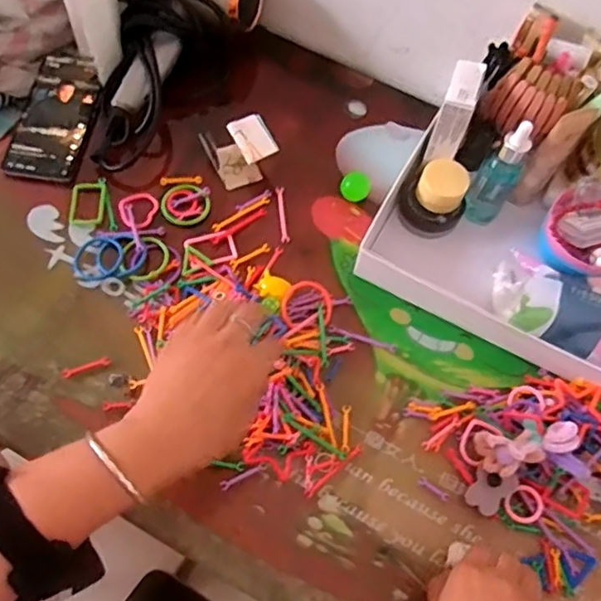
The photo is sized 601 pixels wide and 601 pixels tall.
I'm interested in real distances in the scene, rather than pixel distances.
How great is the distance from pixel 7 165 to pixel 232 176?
219mm

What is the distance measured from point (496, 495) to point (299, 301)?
0.233 m

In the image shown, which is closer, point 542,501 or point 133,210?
point 542,501

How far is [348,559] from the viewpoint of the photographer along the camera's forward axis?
19.02 inches

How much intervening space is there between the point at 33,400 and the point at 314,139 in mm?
380

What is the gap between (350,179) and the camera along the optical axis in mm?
612

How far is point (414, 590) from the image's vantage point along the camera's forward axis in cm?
47.5

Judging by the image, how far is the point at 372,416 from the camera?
53.4 cm

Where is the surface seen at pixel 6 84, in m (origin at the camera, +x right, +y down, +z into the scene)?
(-0.325, -0.239, 0.680)

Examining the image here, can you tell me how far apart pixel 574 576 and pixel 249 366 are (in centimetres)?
31.1

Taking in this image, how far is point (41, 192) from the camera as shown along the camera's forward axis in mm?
602

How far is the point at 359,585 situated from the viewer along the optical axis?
475mm

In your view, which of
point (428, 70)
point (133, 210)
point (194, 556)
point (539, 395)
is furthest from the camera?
point (428, 70)

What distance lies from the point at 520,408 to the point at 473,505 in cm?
9.3

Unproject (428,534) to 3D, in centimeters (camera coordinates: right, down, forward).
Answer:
(10.4, 19.0, 49.5)

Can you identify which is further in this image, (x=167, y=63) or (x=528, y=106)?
(x=167, y=63)

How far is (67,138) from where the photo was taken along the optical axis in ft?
2.035

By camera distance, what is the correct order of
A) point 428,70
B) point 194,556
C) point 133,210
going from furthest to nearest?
1. point 428,70
2. point 133,210
3. point 194,556

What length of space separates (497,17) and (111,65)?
0.385 m

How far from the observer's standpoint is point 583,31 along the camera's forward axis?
21.60 inches

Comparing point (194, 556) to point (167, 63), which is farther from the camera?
point (167, 63)

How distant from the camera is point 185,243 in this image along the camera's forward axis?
586 millimetres

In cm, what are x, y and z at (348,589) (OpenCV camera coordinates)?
(3.7, 22.6, 47.2)
